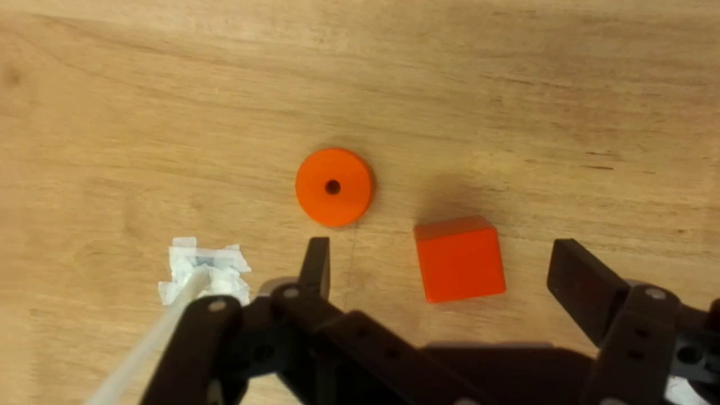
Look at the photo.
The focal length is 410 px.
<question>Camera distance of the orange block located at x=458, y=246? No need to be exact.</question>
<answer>Around 7 in.</answer>
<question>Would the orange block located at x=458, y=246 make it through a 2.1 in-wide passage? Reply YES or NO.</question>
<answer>YES.</answer>
